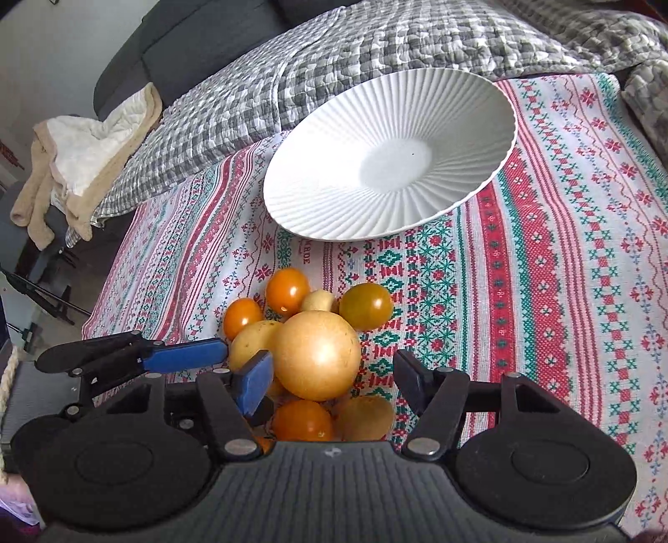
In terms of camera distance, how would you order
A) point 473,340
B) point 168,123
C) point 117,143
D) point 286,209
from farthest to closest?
point 117,143 → point 168,123 → point 286,209 → point 473,340

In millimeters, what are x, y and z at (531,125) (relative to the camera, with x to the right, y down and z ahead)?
(167, -132, 195)

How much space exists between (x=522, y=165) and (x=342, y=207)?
0.460 ft

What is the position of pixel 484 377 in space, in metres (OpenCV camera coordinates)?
(0.077, 0.047, 0.139)

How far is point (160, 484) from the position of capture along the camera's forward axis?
0.132 feet

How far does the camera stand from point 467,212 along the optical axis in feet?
0.597

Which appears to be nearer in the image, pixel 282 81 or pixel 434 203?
pixel 434 203

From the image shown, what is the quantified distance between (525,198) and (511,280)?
0.065 m

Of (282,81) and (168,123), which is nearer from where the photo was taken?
(282,81)

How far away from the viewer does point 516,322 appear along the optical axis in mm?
144

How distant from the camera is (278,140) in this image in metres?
0.347

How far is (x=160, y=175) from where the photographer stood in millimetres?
493

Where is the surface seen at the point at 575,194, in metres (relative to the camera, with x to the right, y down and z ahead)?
(0.162, -0.059, 0.153)

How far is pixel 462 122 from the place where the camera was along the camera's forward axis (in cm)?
20.4

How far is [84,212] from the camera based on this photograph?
76.7cm

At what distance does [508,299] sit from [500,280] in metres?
0.012

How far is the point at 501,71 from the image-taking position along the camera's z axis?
0.210 m

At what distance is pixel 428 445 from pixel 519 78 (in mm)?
313

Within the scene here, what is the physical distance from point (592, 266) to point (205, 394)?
0.632ft

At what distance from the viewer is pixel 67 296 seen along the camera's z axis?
1.698m

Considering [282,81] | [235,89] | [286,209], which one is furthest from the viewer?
[235,89]

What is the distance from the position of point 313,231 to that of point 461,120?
149 millimetres
